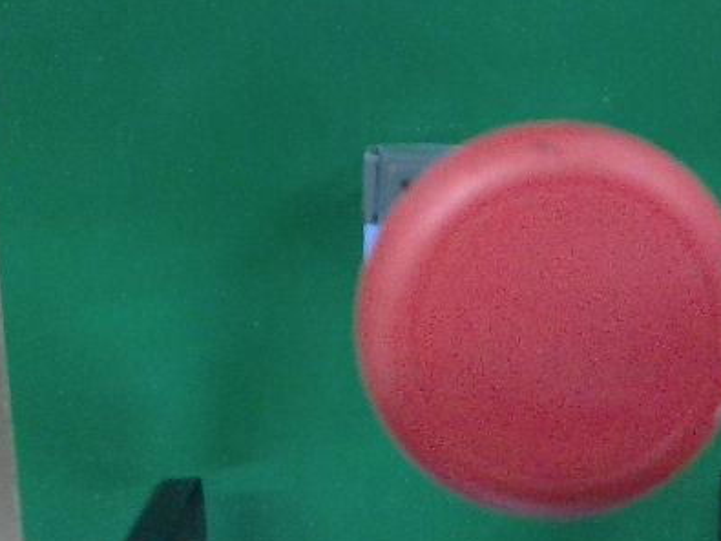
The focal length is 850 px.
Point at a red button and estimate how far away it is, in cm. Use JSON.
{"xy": [555, 287], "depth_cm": 13.1}
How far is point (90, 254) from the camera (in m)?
0.147
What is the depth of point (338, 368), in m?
0.152
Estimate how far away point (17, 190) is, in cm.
14.4
